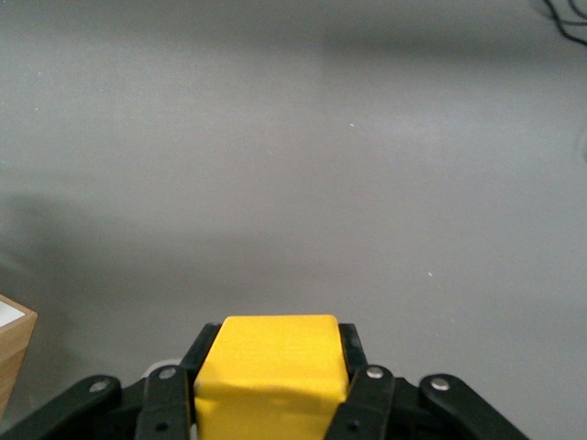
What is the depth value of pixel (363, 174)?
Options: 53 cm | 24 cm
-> 53 cm
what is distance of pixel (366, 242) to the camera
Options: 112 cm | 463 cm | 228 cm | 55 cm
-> 55 cm
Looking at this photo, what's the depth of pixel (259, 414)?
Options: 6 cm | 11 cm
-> 11 cm
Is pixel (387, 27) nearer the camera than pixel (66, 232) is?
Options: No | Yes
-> Yes
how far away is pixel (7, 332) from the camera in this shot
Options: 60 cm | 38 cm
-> 60 cm
